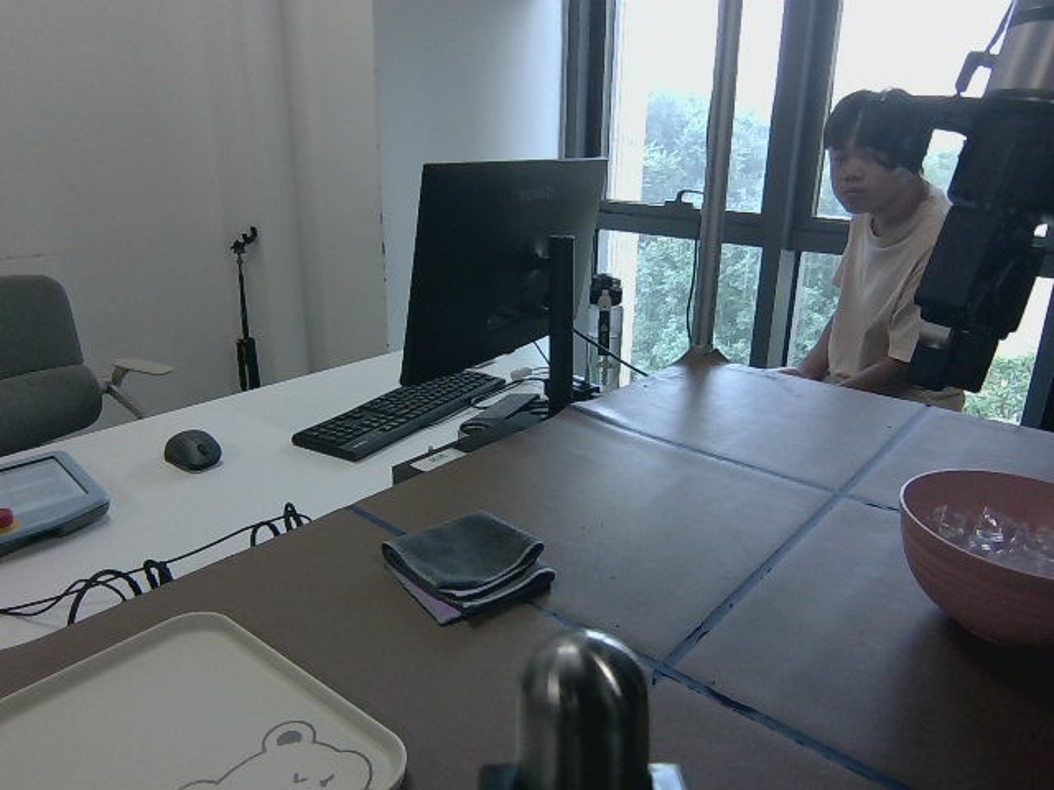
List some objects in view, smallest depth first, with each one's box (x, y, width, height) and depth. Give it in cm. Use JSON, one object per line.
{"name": "white tray", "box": [0, 612, 405, 178], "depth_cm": 55.4}
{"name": "pink bowl", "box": [901, 471, 153, 179], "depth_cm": 57.3}
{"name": "gray cloth", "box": [382, 512, 161, 89], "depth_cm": 72.2}
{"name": "black computer mouse", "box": [163, 430, 59, 42], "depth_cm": 116.9}
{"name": "black computer monitor", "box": [400, 158, 206, 227], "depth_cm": 118.7}
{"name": "black keyboard", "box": [291, 370, 215, 91], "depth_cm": 130.8}
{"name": "gray office chair", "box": [0, 275, 171, 181], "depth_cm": 192.8}

